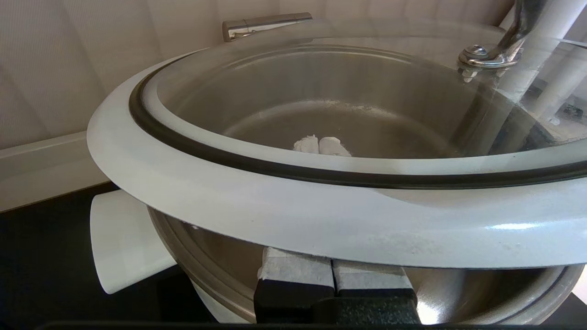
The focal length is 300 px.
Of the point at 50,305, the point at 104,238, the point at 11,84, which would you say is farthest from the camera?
the point at 11,84

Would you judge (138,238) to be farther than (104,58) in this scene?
No

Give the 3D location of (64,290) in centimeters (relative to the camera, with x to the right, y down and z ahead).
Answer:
(-19.8, 10.5, 25.4)

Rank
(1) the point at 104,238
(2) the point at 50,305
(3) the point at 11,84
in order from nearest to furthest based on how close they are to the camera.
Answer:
(1) the point at 104,238 → (2) the point at 50,305 → (3) the point at 11,84

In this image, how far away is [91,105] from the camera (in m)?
0.356

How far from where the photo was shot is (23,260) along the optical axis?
0.273 m

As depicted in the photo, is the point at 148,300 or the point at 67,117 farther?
the point at 67,117

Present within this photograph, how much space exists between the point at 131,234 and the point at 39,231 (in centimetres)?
18.2

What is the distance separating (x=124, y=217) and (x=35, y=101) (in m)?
0.245

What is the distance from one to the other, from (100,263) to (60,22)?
10.40 inches

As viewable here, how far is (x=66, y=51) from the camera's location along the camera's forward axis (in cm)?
31.5

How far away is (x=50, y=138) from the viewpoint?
357 millimetres

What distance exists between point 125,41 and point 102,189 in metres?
0.169

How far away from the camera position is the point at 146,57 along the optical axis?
0.351 meters

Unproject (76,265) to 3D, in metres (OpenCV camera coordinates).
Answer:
(-0.200, 0.088, 0.270)

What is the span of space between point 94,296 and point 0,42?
0.263 meters

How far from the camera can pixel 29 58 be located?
30.5 cm

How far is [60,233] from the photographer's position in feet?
0.964

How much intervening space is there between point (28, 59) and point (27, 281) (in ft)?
0.725

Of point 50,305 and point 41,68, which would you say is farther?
point 41,68

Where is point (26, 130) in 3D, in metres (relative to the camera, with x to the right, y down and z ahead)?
(-0.311, -0.045, 0.342)

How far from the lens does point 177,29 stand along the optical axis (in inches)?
13.64

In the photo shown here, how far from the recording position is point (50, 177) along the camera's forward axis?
0.349 meters
